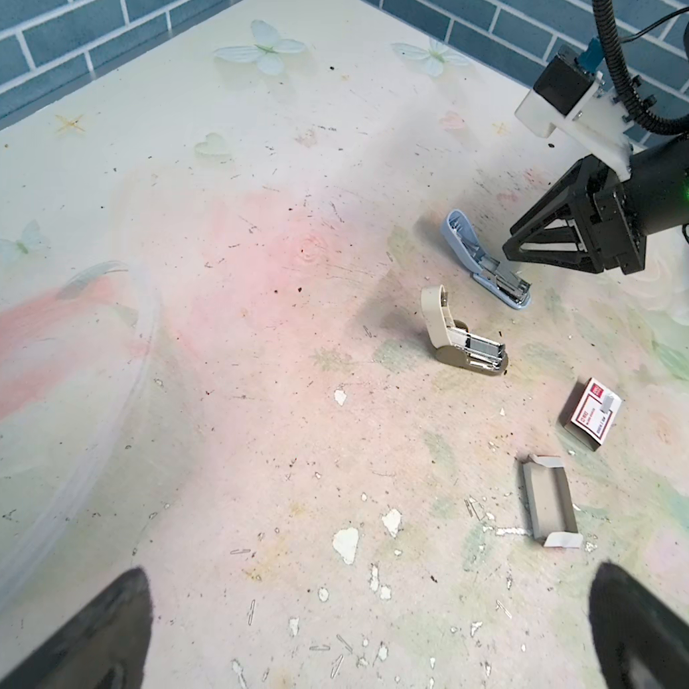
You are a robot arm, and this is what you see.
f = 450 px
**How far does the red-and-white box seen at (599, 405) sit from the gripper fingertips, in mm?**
351

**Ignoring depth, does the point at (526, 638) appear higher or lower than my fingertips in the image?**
lower

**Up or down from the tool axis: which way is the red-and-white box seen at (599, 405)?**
down

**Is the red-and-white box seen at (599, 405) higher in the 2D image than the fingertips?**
yes

